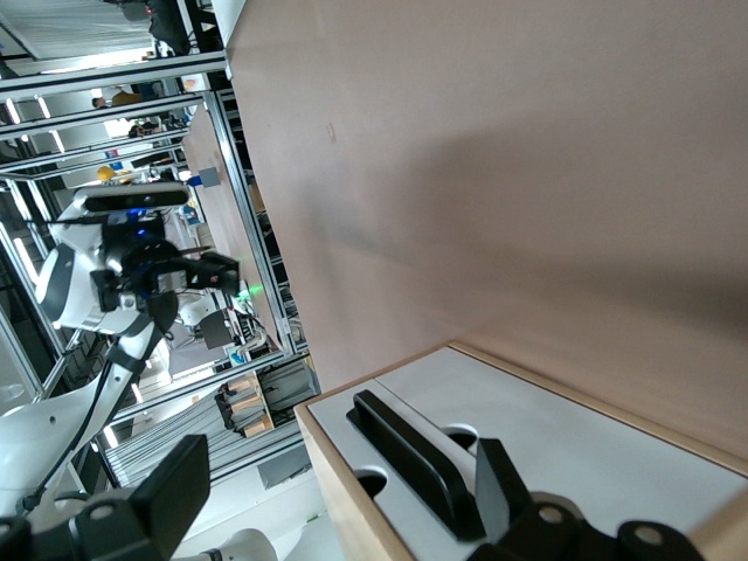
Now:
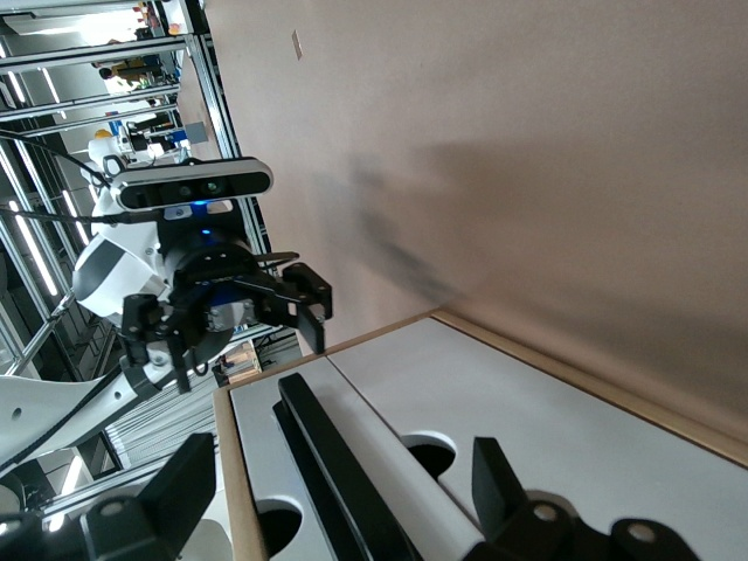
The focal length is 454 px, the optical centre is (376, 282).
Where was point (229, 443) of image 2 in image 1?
[321, 439]
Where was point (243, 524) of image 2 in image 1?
[350, 482]
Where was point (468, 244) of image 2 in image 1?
[476, 294]
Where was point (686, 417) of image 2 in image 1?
[619, 407]
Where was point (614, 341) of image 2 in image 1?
[575, 361]
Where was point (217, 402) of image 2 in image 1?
[301, 415]
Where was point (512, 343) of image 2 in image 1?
[510, 364]
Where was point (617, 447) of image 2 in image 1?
[577, 426]
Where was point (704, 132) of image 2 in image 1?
[610, 245]
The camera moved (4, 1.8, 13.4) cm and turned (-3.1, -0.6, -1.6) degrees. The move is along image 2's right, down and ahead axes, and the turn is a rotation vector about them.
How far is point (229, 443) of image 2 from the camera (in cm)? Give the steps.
In image 1: (321, 439)
Lens distortion: small
Corrected for the turn = (321, 439) rotated by (3.1, 0.6, 1.6) degrees = (323, 410)
Shift in x = 323 - 229 = 94 px
Pixels from centre = 323 - 376 = -53 px
Depth = (focal length × move right - pixels from centre × move ahead) / shift = (454 × 4 - (-53) × 13.4) / 94 = (1816 - (-710.2)) / 94 = 2526.2 / 94 = 26.9 cm
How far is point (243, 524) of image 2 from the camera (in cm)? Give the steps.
In image 1: (350, 482)
Lens distortion: small
Corrected for the turn = (350, 482) rotated by (3.1, 0.6, 1.6) degrees = (350, 453)
Shift in x = 350 - 243 = 107 px
Pixels from centre = 350 - 376 = -26 px
Depth = (focal length × move right - pixels from centre × move ahead) / shift = (454 × 4 - (-26) × 13.4) / 107 = (1816 - (-348.4)) / 107 = 2164.4 / 107 = 20.2 cm
